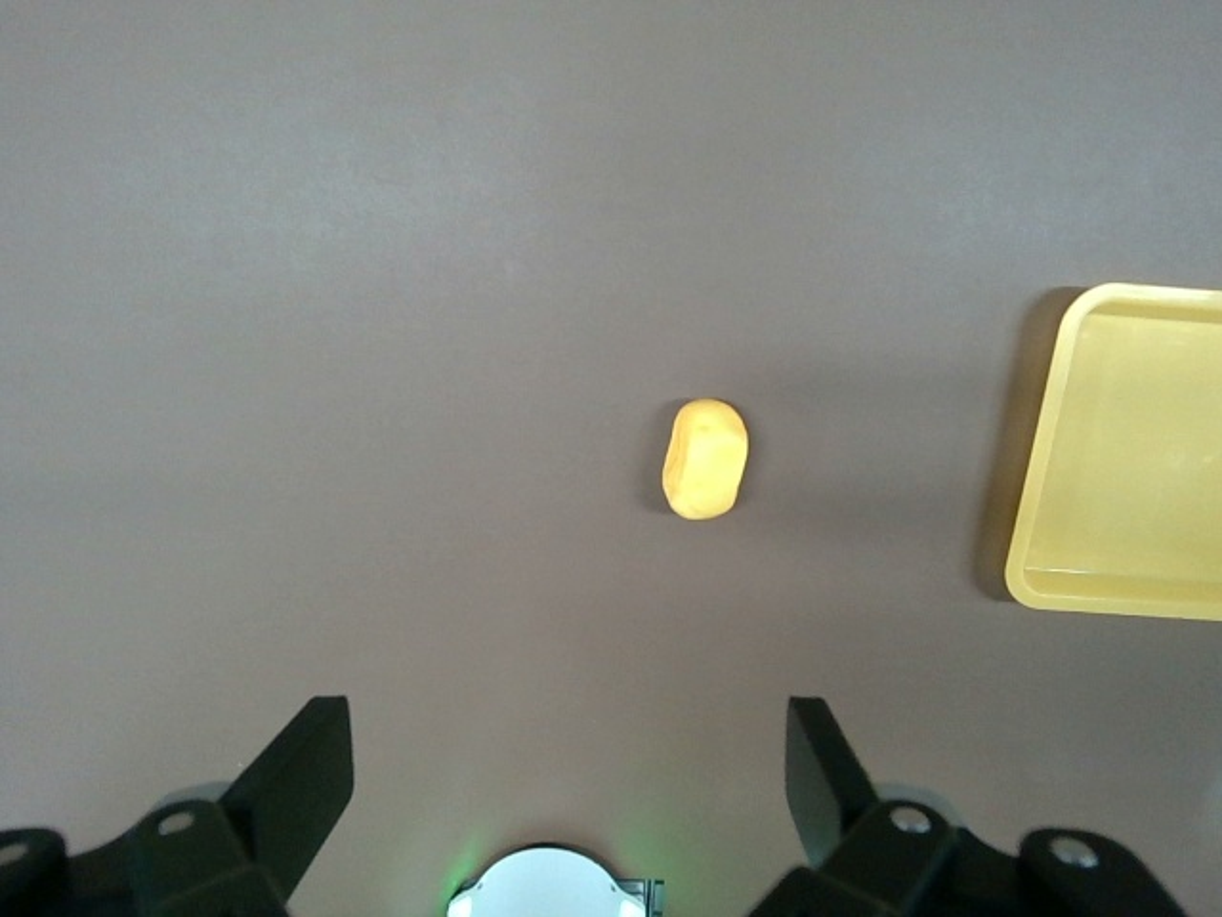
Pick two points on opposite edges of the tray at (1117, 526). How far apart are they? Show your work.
Real size ≈ 26.4 cm
Opposite edges: (1112, 611), (1132, 285)
Apparent size = √((1132 − 1112)² + (611 − 285)²) = 327 px
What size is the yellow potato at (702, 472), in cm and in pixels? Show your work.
Real size ≈ 9.1 cm
Opposite edges: (691, 519), (720, 402)
Apparent size = √((720 − 691)² + (519 − 402)²) = 121 px
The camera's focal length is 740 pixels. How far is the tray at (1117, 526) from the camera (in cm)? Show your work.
Distance = focal length × real size / apparent size = 740 × 26.4 / 327 = 59.7 cm
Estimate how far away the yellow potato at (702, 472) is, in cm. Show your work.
Distance = focal length × real size / apparent size = 740 × 9.1 / 121 = 55.7 cm
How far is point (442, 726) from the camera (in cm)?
65.9
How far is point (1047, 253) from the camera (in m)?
0.56
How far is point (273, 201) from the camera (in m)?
0.55
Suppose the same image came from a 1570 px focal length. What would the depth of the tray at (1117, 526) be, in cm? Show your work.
Distance = focal length × real size / apparent size = 1570 × 26.4 / 327 = 126.8 cm
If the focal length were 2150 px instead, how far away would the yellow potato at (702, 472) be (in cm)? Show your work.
Distance = focal length × real size / apparent size = 2150 × 9.1 / 121 = 161.7 cm
